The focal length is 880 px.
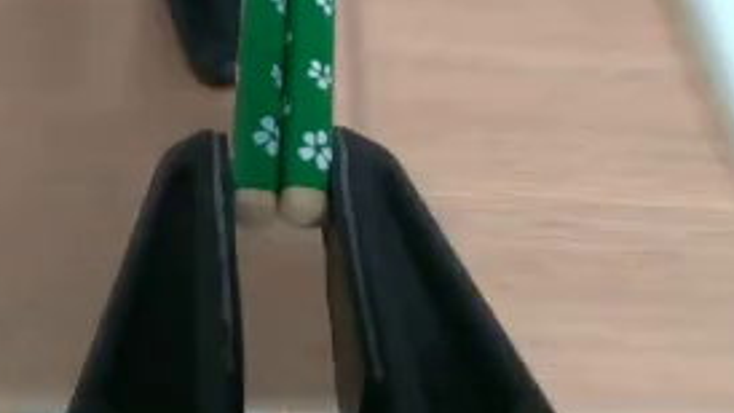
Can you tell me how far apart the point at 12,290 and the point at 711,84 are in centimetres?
18.2

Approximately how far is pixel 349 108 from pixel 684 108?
87 mm

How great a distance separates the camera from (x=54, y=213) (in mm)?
189

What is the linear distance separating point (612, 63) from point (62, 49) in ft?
0.466

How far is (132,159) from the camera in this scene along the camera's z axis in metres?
0.199

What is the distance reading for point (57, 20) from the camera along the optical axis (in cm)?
21.1

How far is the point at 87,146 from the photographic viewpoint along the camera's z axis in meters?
0.198

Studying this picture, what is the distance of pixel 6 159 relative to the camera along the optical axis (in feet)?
0.628

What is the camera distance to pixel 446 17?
0.784 ft

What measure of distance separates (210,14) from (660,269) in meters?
0.121

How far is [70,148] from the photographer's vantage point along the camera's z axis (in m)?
0.197

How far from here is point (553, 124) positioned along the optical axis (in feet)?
0.755

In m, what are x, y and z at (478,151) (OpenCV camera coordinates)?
(0.026, -0.014, 0.222)

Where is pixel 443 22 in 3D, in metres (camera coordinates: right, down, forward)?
(0.019, -0.049, 0.238)

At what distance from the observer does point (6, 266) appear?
18.1 cm

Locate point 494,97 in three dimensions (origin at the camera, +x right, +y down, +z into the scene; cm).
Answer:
(3.1, -2.8, 23.0)

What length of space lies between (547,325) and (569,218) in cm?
2.7
